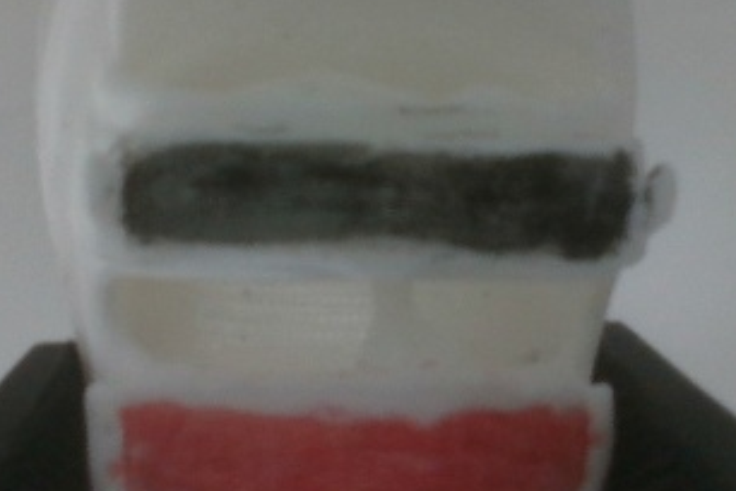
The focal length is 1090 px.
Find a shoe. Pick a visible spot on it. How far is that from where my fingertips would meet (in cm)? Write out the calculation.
Where the fingertips would meet: at (346, 416), depth ≈ 11.9 cm
Shoe: at (349, 78), depth ≈ 8.8 cm
Forward = object depth - fingertip depth = 8.8 - 11.9 = -3.1 cm
Right of the fingertips ≈ -0.1 cm
Down from the fingertips ≈ -3.5 cm
Straight-line distance = sqrt(forward^2 + right^2 + down^2) = sqrt((-3.1)^2 + (-0.1)^2 + (-3.5)^2) = 4.7 cm
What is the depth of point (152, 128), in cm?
8.5
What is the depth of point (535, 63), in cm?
9.0
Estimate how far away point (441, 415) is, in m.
0.087
